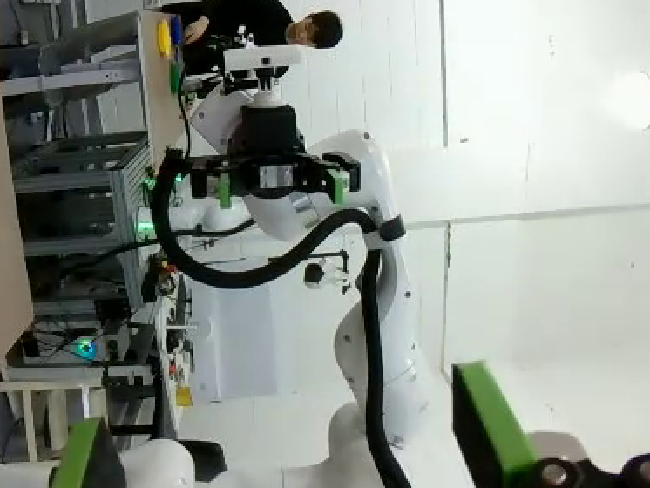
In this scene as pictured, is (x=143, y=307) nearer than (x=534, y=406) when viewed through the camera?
Yes

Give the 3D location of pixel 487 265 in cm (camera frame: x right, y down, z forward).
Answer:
(110.7, 15.0, 422.0)

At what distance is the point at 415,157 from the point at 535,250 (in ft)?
3.537

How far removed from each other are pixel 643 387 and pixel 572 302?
82.4 centimetres

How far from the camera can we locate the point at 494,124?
3.930 metres

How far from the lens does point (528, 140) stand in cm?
397.4

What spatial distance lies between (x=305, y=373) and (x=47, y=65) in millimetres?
2450

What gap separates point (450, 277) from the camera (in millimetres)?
4231

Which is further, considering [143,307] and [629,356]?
[629,356]

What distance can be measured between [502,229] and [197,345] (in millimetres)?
2316

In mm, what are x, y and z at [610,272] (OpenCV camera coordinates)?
(2083, 215, 4289)

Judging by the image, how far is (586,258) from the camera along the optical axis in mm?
4244

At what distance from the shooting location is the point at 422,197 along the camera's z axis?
4067mm

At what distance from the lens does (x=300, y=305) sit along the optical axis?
374.4cm

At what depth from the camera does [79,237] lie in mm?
2353

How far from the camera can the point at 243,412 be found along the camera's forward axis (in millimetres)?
3664

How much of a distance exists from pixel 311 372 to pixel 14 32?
8.630 ft

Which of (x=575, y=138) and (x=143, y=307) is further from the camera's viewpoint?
(x=575, y=138)

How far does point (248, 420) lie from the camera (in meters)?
3.596

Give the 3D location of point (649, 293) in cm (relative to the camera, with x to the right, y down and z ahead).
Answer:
(246.3, 38.2, 436.6)

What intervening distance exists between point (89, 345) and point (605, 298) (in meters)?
3.589
